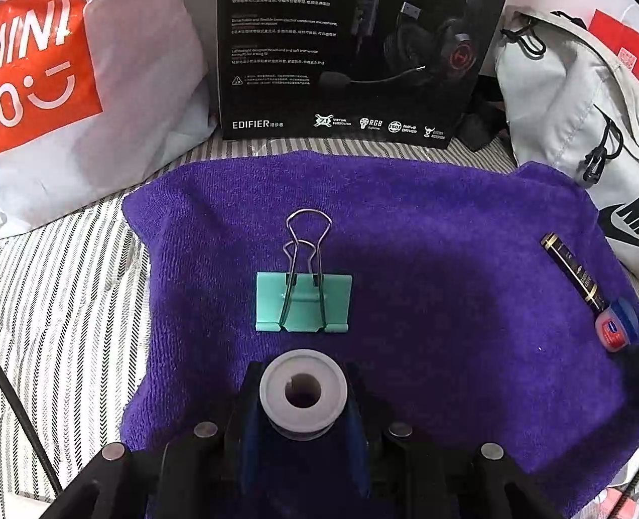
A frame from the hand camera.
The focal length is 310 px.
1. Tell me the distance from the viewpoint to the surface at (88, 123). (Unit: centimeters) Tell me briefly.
It's roughly 11.5 cm from the lens.
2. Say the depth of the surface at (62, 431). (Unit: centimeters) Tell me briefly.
9.0 cm or so.
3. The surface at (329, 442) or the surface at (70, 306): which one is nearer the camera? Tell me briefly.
The surface at (329, 442) is the nearer one.
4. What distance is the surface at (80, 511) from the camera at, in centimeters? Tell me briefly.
It's 3.4 cm away.
